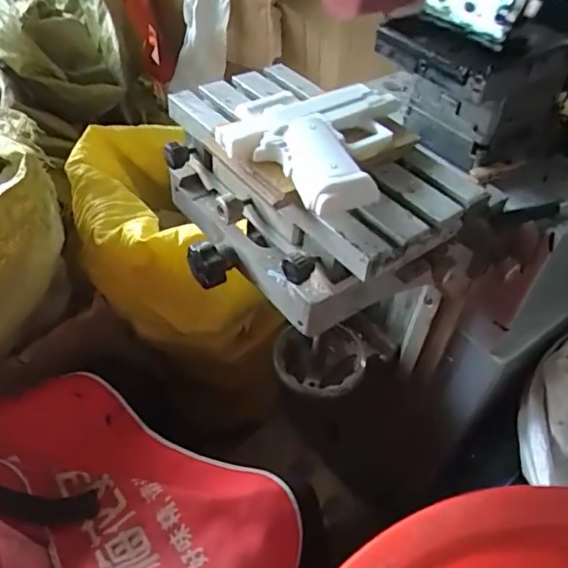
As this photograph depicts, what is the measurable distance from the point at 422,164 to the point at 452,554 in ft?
1.081

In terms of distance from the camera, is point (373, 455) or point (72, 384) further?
point (373, 455)

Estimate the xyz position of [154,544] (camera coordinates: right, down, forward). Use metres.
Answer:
(-0.113, 0.227, 0.471)

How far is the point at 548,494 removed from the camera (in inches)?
18.96

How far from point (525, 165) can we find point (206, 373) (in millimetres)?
555

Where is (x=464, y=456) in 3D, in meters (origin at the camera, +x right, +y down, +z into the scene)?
(0.282, 0.270, 0.844)

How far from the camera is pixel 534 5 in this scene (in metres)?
0.404

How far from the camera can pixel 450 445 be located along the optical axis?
85.1 cm

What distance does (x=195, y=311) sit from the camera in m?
0.708

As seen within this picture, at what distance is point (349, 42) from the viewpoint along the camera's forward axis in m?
0.790

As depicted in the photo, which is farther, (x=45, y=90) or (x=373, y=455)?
(x=373, y=455)

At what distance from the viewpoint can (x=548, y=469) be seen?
58.1 cm

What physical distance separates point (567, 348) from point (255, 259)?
1.384ft

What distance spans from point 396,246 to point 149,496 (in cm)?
34.0

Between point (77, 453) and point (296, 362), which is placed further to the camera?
point (296, 362)

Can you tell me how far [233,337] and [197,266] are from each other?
375 mm

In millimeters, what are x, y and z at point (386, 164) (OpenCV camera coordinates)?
(73, -86, 385)

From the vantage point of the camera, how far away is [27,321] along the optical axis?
706 millimetres

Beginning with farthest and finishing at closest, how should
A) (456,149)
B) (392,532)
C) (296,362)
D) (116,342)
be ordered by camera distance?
(116,342) → (296,362) → (456,149) → (392,532)

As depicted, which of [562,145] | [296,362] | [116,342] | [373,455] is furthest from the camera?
[373,455]

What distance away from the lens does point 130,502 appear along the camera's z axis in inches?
19.95

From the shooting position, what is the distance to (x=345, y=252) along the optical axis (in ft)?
1.098

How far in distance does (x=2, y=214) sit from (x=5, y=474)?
0.787 feet
